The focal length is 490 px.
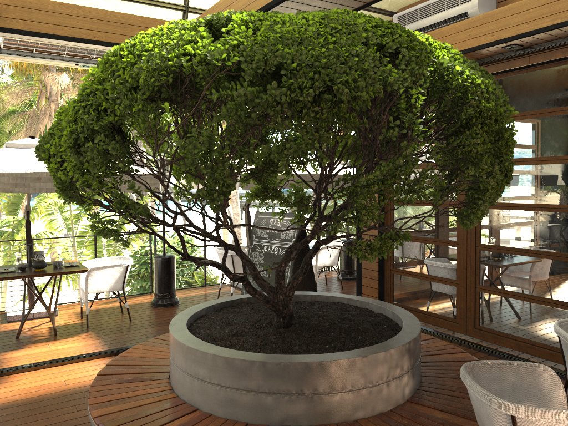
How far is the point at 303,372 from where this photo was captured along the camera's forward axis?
2.45 m

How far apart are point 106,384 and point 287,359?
4.10 feet

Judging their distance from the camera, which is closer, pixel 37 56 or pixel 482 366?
pixel 482 366

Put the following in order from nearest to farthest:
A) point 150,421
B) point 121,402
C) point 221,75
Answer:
point 221,75 < point 150,421 < point 121,402

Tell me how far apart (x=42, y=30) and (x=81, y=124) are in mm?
2521

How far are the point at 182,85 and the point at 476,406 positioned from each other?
2.04 metres

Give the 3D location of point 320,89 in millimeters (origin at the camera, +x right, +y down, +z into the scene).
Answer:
(133, -418, 1801)

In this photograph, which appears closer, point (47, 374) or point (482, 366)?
point (482, 366)

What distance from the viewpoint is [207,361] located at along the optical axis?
2.61m

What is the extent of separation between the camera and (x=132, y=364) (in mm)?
3317

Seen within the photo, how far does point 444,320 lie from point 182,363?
3.86 metres

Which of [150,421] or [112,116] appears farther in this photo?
[150,421]

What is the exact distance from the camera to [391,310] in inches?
135

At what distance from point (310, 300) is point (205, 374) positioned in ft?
4.67

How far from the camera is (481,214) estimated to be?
92.9 inches

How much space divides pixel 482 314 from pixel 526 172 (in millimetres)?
1590

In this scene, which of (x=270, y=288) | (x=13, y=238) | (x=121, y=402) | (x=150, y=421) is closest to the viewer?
(x=150, y=421)

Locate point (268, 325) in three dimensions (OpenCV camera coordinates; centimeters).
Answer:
(-10, 77, 310)

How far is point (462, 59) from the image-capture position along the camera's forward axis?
251 cm

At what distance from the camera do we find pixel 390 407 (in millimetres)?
2634

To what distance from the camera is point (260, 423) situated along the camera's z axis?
249 cm

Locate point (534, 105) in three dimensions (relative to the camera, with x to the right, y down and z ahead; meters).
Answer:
(2.42, -0.95, 4.75)

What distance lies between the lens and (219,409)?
2.57m
